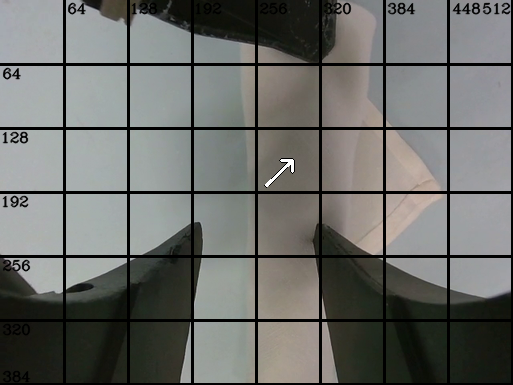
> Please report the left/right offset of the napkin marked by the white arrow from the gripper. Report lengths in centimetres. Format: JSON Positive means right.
{"right_cm": 1.8}
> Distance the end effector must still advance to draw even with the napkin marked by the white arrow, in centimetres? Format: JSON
{"value_cm": 3.9}
